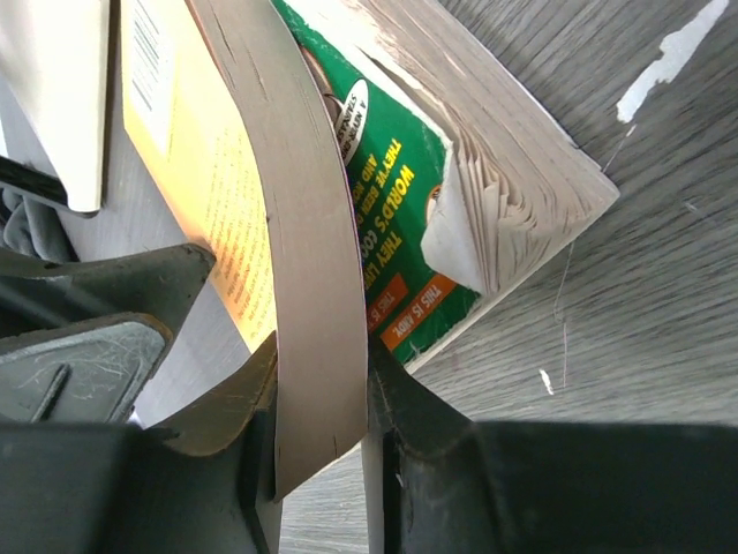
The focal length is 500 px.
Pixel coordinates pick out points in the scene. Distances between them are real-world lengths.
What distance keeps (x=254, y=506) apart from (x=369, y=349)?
60mm

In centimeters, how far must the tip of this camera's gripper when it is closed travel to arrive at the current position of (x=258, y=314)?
3.2

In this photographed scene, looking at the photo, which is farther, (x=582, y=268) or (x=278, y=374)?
(x=582, y=268)

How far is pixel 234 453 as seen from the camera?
59mm

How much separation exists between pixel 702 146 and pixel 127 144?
34.1 cm

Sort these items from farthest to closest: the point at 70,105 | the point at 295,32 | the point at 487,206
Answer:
the point at 70,105, the point at 295,32, the point at 487,206

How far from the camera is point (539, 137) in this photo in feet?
0.373

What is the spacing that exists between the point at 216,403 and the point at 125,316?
7.7cm

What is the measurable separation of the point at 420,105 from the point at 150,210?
30.0 cm

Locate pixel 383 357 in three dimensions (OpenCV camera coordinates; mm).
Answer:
(3, 19, 119)

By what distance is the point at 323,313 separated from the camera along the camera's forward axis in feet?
0.368

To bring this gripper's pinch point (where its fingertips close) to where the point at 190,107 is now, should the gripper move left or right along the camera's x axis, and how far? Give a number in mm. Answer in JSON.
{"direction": "left", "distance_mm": 41}

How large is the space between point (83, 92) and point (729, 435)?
377 millimetres

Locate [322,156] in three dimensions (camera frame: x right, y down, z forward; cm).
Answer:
(-1.1, -2.9, 11.8)

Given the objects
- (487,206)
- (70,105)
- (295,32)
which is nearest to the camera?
(487,206)

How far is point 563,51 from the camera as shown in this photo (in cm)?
11.5

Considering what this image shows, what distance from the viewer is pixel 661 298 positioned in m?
0.120

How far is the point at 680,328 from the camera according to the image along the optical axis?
0.391 ft

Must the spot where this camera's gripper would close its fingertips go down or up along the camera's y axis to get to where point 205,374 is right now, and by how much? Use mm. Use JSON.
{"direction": "down", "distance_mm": 60}

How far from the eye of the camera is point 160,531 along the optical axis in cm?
4.3

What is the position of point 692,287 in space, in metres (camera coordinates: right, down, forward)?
(0.071, 0.002, 0.114)

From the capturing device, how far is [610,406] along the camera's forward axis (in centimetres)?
14.0

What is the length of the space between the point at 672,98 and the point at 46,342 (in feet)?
0.571

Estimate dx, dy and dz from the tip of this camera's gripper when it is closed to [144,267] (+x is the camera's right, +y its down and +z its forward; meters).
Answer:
(-0.076, -0.024, 0.044)

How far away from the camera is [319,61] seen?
0.124m

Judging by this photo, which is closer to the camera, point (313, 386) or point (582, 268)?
point (313, 386)

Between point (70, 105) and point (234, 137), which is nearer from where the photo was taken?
point (234, 137)
